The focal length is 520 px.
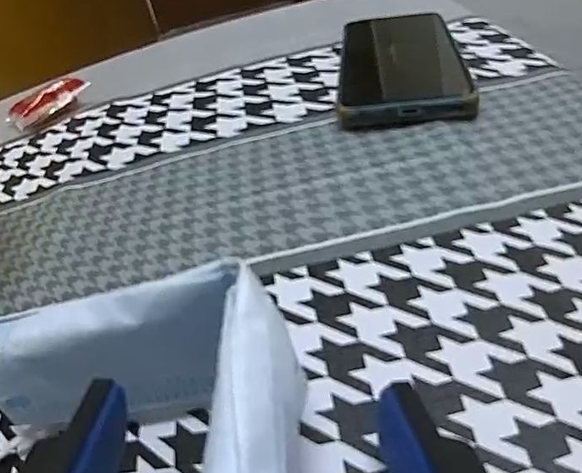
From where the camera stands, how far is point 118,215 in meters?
0.257

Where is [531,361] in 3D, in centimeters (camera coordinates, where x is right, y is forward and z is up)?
(7.3, 14.2, -3.7)

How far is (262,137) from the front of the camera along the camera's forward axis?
0.287 metres

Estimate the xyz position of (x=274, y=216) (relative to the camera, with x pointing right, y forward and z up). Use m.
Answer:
(-0.007, 0.225, 0.009)

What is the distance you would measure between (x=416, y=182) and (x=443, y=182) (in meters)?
0.012

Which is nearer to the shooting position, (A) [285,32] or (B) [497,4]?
(A) [285,32]

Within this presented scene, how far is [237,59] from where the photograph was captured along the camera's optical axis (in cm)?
40.7

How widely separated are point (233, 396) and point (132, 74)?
1.366 ft

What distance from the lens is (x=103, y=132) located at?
0.350 metres

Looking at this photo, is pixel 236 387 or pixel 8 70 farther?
pixel 8 70

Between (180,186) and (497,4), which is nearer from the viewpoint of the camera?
(180,186)

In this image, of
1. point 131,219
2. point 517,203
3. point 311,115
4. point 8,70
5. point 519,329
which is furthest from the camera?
point 8,70

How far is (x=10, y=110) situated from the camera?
417mm

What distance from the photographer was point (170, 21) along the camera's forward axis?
365.1 cm

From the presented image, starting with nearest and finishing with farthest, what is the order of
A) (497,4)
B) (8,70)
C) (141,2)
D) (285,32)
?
(285,32), (497,4), (8,70), (141,2)

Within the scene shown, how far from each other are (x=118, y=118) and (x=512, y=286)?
12.03 inches

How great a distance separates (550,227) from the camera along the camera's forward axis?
183 mm

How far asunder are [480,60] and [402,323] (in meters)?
0.228

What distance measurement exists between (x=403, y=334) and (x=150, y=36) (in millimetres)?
3740

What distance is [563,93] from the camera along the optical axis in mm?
259

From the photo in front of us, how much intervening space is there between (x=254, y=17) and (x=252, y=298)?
1.505 feet

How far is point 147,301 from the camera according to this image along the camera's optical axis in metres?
0.130

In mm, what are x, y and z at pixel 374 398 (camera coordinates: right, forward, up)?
(25, 145, -47)
